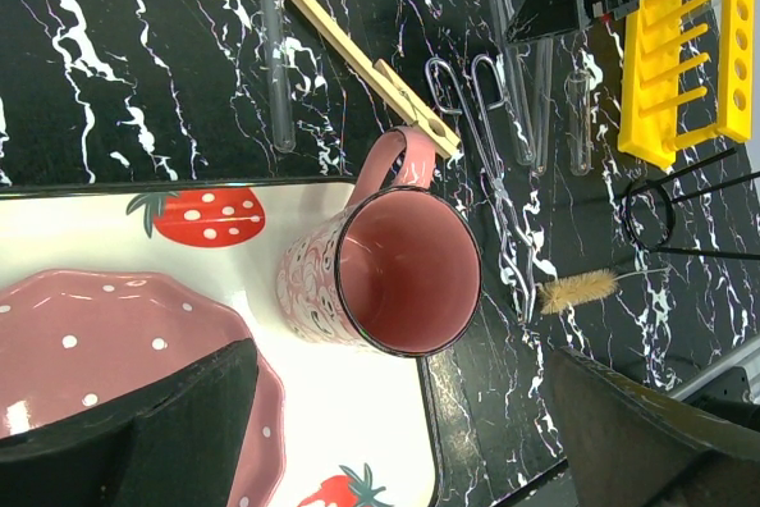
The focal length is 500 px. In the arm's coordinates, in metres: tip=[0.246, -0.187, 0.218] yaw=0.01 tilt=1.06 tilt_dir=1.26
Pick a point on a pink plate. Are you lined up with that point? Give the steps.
Pink plate: pixel (86, 337)
Spot straight below the gripper: (254, 347)
Gap right in the image ≈ -0.095 m
Gap up in the image ≈ 0.005 m
Image right, in the arm's axes = (cos(yaw), sin(yaw)) = (cos(0.01), sin(0.01)) = (1.000, 0.010)
Image up, in the arm's axes = (-sin(yaw), cos(yaw)) = (-0.010, 1.000)
Move = gap right * image right + gap up * image up = -0.095 * (1.000, 0.010) + 0.005 * (-0.010, 1.000) = (-0.095, 0.004) m
Target = tip + move = (0.246, -0.187) + (-0.095, 0.004) = (0.151, -0.183) m
Distance to move = sqrt((-0.095)^2 + 0.004^2) = 0.095 m
Lined up (within 0.02 m)? 0.095 >= 0.02, so no
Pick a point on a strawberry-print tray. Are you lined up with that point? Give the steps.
Strawberry-print tray: pixel (360, 451)
Spot straight below the gripper: (254, 347)
Gap right in the image ≈ 0.076 m
Gap up in the image ≈ -0.073 m
Image right, in the arm's axes = (cos(yaw), sin(yaw)) = (cos(0.01), sin(0.01)) = (1.000, 0.010)
Image up, in the arm's axes = (-sin(yaw), cos(yaw)) = (-0.010, 1.000)
Move = gap right * image right + gap up * image up = 0.076 * (1.000, 0.010) + (-0.073) * (-0.010, 1.000) = (0.077, -0.072) m
Target = tip + move = (0.246, -0.187) + (0.077, -0.072) = (0.323, -0.259) m
Distance to move = sqrt(0.077^2 + (-0.072)^2) = 0.105 m
Lined up (within 0.02 m)? 0.105 >= 0.02, so no
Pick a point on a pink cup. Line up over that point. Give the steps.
Pink cup: pixel (385, 278)
Spot straight below the gripper: (254, 347)
Gap right in the image ≈ 0.083 m
Gap up in the image ≈ 0.049 m
Image right, in the arm's axes = (cos(yaw), sin(yaw)) = (cos(0.01), sin(0.01)) = (1.000, 0.010)
Image up, in the arm's axes = (-sin(yaw), cos(yaw)) = (-0.010, 1.000)
Move = gap right * image right + gap up * image up = 0.083 * (1.000, 0.010) + 0.049 * (-0.010, 1.000) = (0.083, 0.050) m
Target = tip + move = (0.246, -0.187) + (0.083, 0.050) = (0.329, -0.137) m
Distance to move = sqrt(0.083^2 + 0.050^2) = 0.097 m
Already lined up (within 0.02 m)? 0.097 >= 0.02, so no
